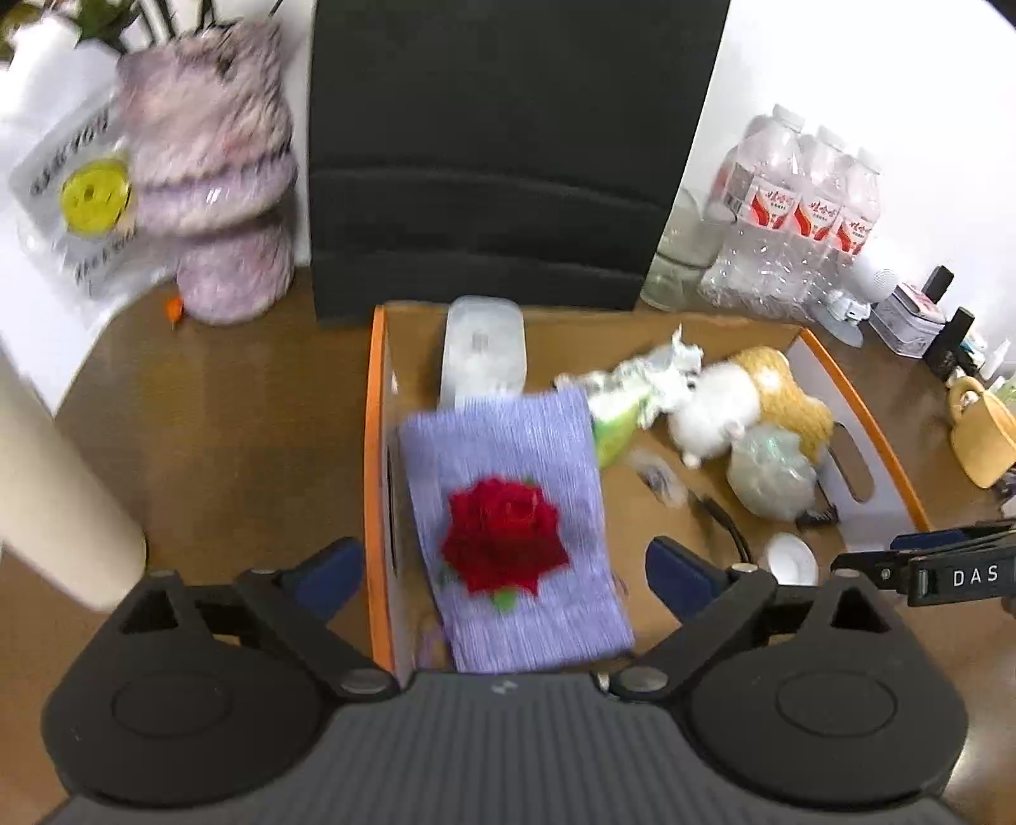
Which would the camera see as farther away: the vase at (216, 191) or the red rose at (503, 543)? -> vase
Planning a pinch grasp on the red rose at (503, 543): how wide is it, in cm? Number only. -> 5.2
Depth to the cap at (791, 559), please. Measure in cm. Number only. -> 24.5
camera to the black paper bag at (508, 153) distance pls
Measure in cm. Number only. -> 26.7
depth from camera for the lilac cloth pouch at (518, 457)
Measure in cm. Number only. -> 23.3
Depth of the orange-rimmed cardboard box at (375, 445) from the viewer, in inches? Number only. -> 7.8
